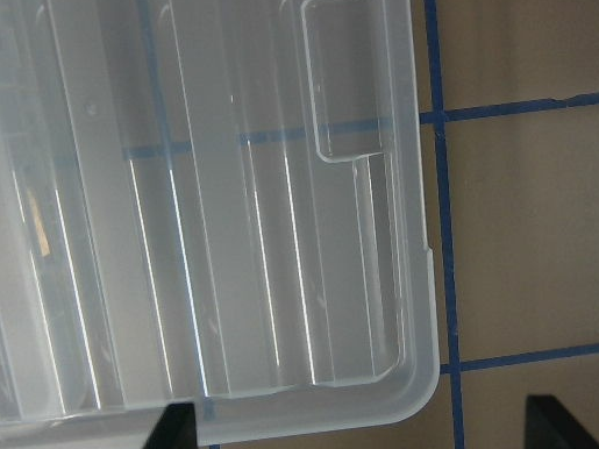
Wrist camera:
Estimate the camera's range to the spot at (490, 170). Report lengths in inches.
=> 18.8 in
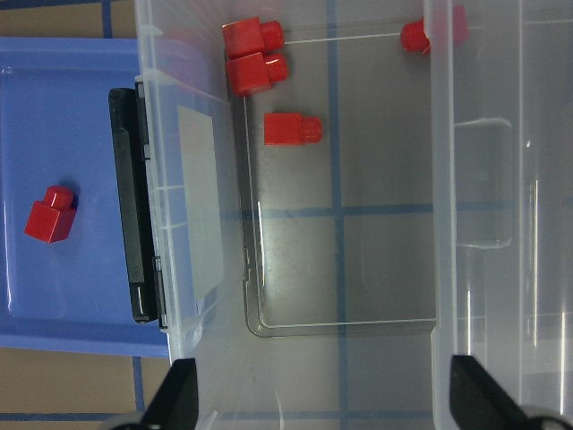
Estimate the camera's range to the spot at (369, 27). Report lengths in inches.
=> 16.8 in
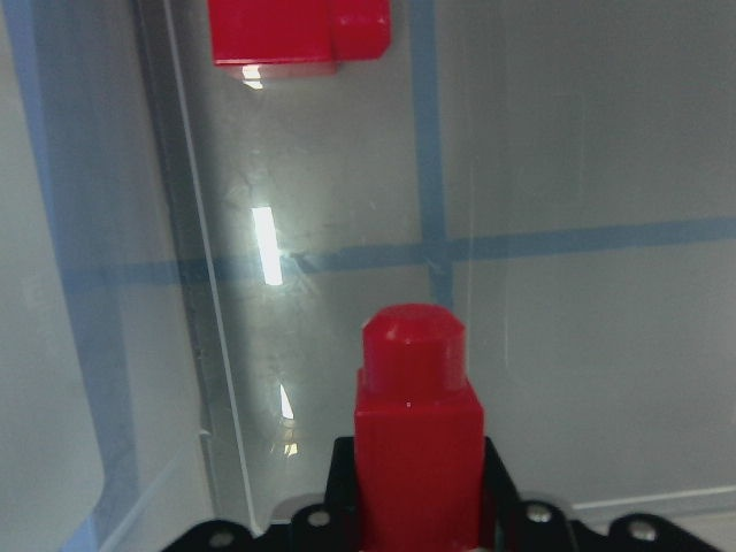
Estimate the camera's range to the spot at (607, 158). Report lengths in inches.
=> 8.5 in
